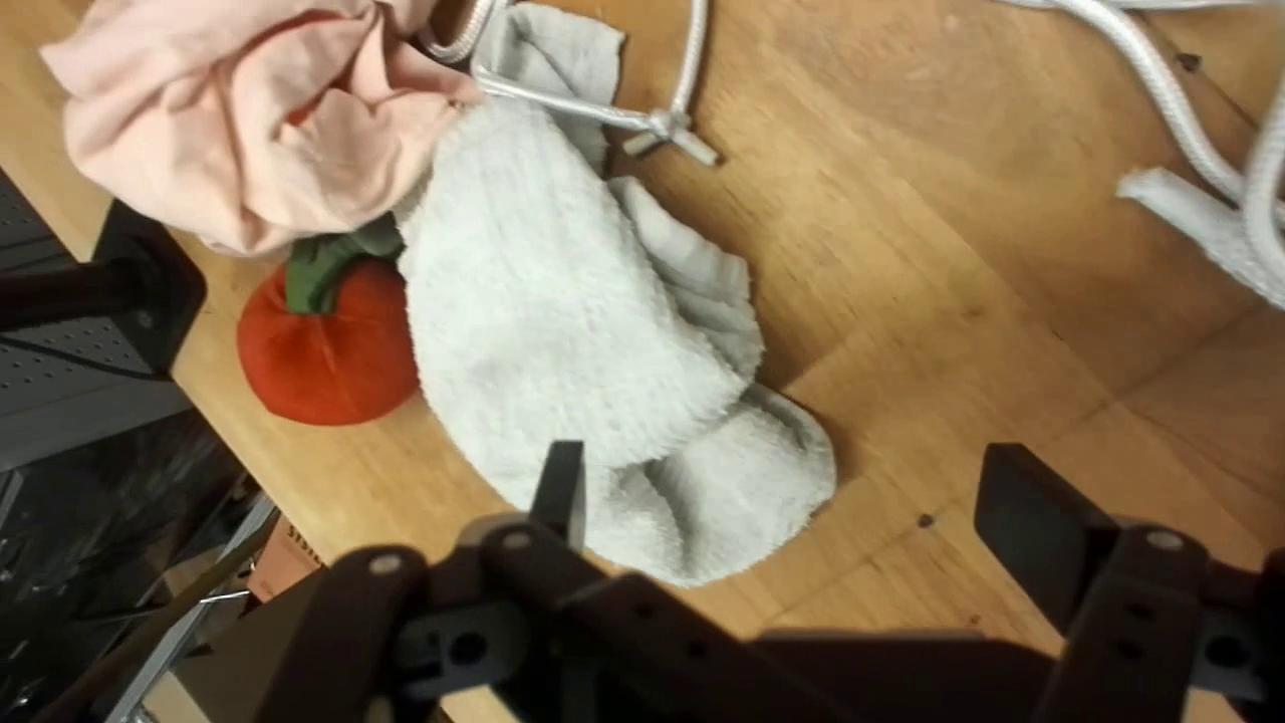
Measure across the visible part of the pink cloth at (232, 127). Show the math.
Real size ≈ 14.2 cm
Opposite edges: (65, 127), (444, 127)
Size in pixels = 444 - 65 = 379 px
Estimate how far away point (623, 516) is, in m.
0.285
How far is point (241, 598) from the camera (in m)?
1.464
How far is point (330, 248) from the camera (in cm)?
30.6
